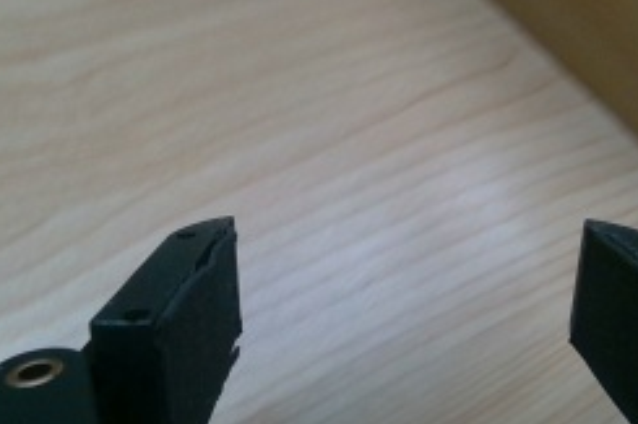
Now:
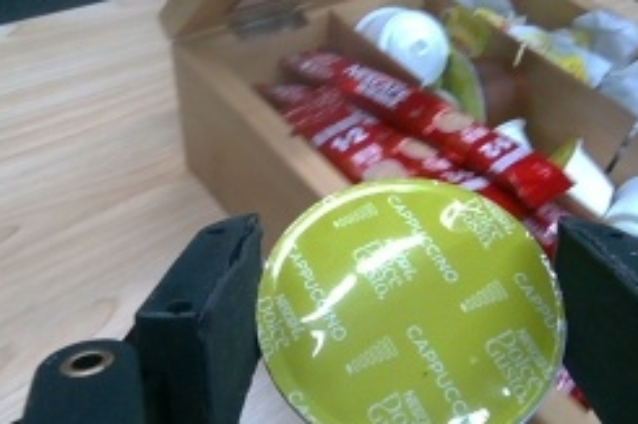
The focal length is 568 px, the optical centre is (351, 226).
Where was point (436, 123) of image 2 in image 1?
out of view
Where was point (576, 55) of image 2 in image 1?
out of view
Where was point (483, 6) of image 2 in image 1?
out of view
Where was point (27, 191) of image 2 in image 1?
out of view
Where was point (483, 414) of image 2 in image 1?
moved
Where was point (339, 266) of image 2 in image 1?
out of view
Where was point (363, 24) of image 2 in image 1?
out of view
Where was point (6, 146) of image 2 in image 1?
out of view
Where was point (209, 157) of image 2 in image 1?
out of view
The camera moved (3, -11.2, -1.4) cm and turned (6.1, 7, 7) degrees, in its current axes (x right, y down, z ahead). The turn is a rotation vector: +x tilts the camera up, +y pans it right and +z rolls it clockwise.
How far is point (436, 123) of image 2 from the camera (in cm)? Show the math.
In image 1: out of view, so can't triangulate
Depth by eye ≈ 22.6 cm
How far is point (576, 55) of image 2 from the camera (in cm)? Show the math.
In image 1: out of view, so can't triangulate
Depth by eye ≈ 30.5 cm
